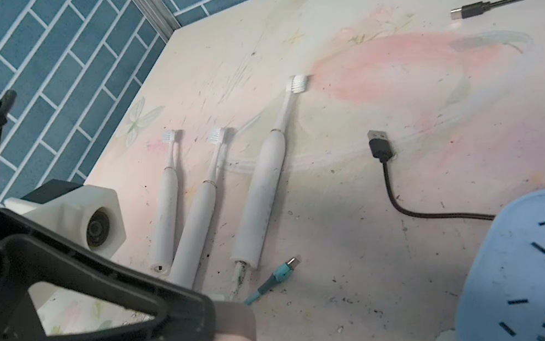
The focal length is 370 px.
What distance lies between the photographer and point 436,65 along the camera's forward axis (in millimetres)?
362

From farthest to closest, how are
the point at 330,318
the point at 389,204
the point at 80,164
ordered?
1. the point at 80,164
2. the point at 389,204
3. the point at 330,318

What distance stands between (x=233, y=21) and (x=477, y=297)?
0.522m

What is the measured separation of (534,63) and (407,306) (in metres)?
0.184

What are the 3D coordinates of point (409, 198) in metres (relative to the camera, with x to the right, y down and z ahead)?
(0.093, 0.021, 0.298)

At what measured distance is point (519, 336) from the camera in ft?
0.636

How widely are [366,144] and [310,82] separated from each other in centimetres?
11.8

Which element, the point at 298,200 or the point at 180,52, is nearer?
the point at 298,200

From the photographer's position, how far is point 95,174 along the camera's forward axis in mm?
595

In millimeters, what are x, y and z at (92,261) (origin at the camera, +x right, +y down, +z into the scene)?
(-57, 27, 107)

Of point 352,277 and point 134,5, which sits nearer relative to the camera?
point 352,277

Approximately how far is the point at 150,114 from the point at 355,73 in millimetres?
337

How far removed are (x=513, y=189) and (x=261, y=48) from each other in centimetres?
34.5

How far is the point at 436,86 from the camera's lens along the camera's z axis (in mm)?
349

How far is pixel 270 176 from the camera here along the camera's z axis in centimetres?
36.2

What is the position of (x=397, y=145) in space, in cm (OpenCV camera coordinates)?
(9.2, -1.5, 33.1)

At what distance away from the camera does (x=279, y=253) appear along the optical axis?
319mm

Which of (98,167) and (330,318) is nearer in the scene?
(330,318)

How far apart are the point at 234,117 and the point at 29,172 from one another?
14.68 inches

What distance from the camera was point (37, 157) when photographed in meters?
0.569

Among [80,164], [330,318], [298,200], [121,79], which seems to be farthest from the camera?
[121,79]

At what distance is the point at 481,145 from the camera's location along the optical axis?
0.298 meters

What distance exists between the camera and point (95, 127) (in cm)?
65.5
